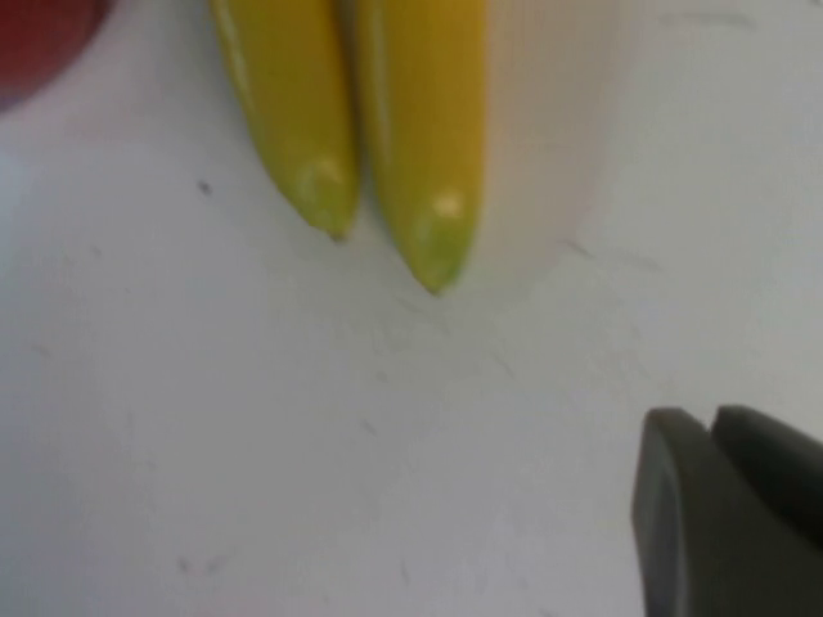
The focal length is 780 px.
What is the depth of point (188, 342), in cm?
26.9
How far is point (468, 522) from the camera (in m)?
0.253
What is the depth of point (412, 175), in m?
0.214
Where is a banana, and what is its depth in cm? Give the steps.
Location: (280, 44)
Edges: (249, 124), (350, 104)
Span in pixels = √((350 − 249)² + (124 − 104)²) = 103 px
Real span ≈ 2.9 cm
Depth = focal length × real span ÷ span in pixels = 780 × 2.9 ÷ 103 = 22.0 cm
